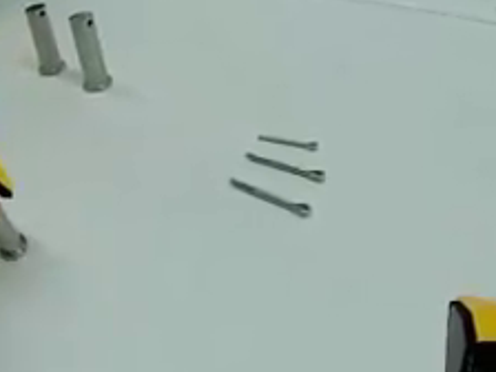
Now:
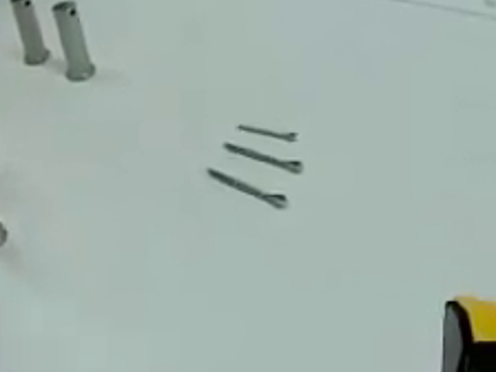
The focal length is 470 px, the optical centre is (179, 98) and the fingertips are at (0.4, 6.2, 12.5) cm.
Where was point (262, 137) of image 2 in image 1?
[283, 147]
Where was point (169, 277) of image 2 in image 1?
[191, 288]
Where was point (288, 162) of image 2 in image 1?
[311, 172]
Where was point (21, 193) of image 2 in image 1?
[40, 205]
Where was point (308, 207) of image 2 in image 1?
[327, 216]
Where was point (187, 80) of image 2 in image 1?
[204, 91]
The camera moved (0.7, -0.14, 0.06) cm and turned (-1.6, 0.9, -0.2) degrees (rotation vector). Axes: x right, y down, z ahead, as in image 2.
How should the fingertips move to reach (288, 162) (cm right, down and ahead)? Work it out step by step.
Same point in image 1: (311, 172)
Lens distortion: too large to triangulate
Depth ~ 27.5 cm
Right of the camera ~ 6.5 cm
Down from the camera ~ 3.9 cm
From the fingertips = (right, down, depth) - fingertips = (6.5, 3.9, 27.5) - (0.4, 6.2, 12.5) = (6.1, -2.3, 15.0) cm
Is that point where the fingertips would close? no
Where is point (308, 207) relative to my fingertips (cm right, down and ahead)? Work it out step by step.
Same point in image 1: (327, 216)
Lens distortion: too large to triangulate
Depth ~ 24.7 cm
Right of the camera ~ 7.1 cm
Down from the camera ~ 6.0 cm
From the fingertips = (right, down, depth) - fingertips = (7.1, 6.0, 24.7) - (0.4, 6.2, 12.5) = (6.7, -0.2, 12.2) cm
Is that point where the fingertips would close? no
